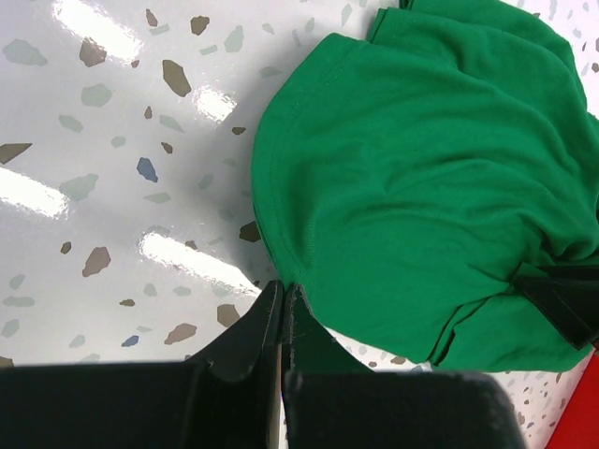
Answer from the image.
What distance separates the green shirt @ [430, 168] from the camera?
30.2 cm.
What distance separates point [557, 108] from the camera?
33.5 cm.
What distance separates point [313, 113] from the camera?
24.4 cm.
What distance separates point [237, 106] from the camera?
22.8 cm.
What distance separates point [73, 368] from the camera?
3.4 cm.
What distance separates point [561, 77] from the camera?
31.5 cm.
